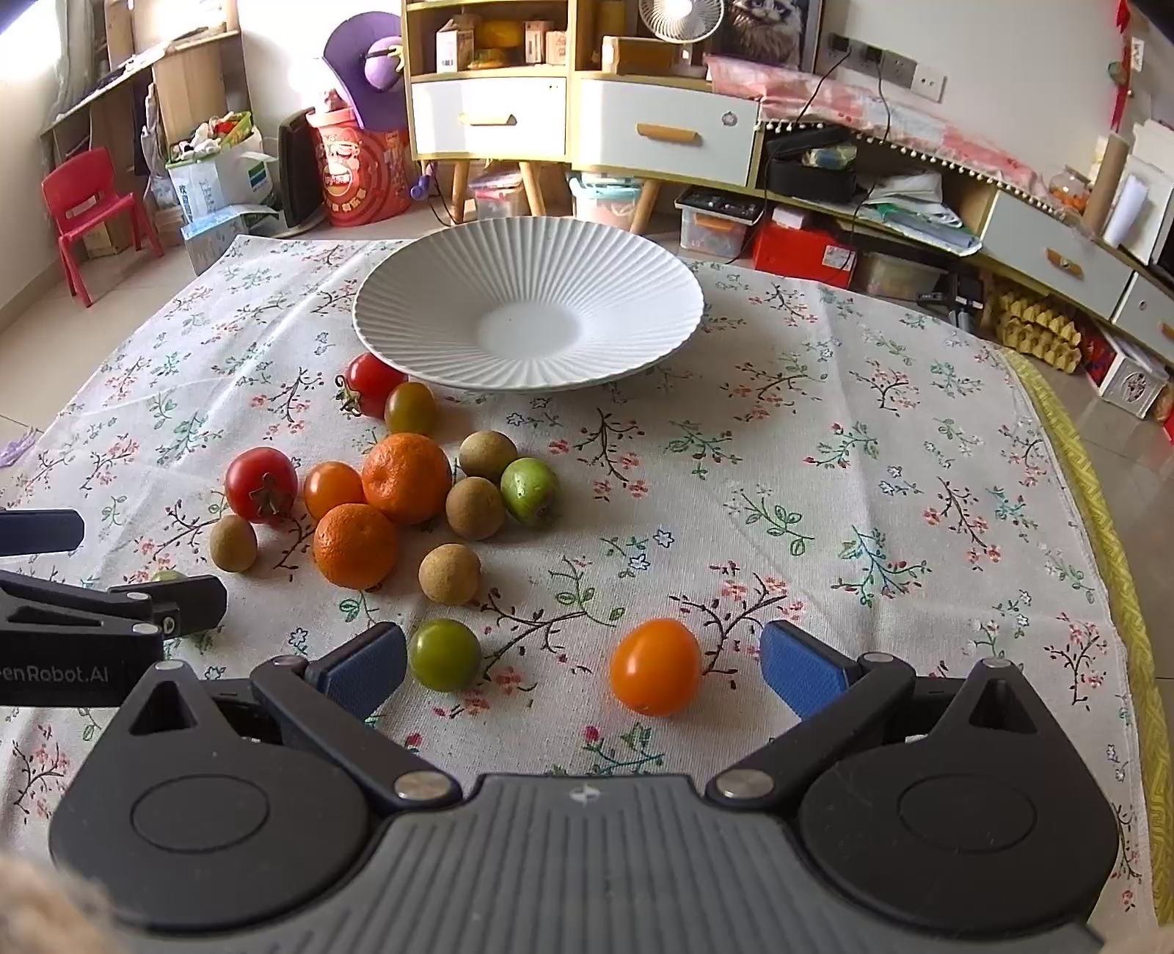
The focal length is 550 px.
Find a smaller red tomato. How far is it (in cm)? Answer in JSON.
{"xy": [373, 384], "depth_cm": 26.7}
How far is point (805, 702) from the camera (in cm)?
10.4
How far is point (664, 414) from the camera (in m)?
0.290
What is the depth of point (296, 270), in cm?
40.5
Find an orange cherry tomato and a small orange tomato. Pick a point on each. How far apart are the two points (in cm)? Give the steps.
Orange cherry tomato: at (655, 666), depth ≈ 17.3 cm
Small orange tomato: at (332, 489), depth ≈ 22.5 cm
Gap across the image ≈ 14.7 cm
Depth gap = 22.5 − 17.3 = 5.2 cm
Total distance = √(gap across the image² + depth gap²) = √(14.7² + 5.2²) = 15.6 cm
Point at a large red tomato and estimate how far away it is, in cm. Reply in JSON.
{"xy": [261, 485], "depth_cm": 21.9}
